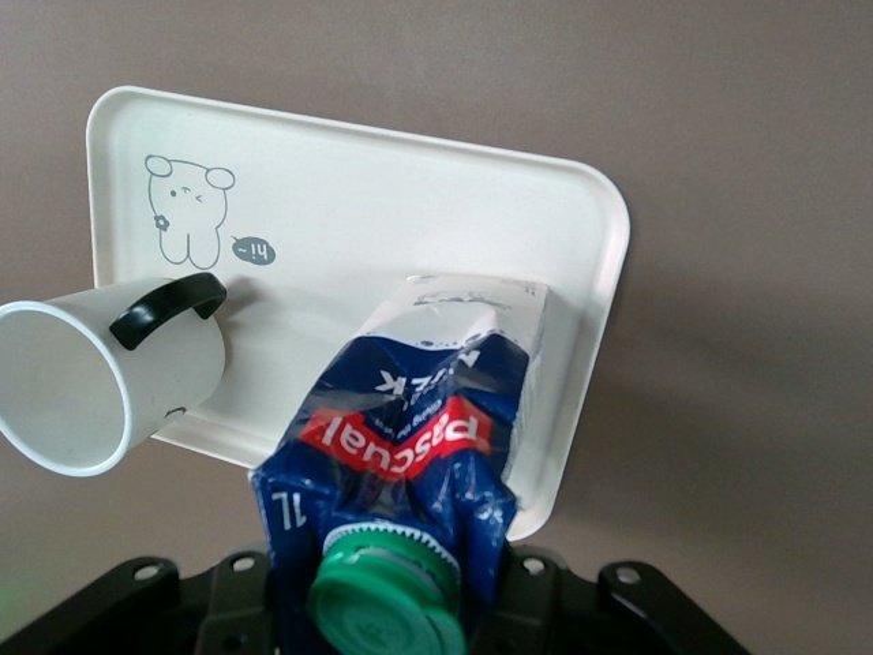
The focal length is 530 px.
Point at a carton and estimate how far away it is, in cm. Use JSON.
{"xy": [408, 410], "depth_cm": 13.9}
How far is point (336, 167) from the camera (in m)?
0.282
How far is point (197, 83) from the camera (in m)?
0.289
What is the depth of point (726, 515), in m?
0.288
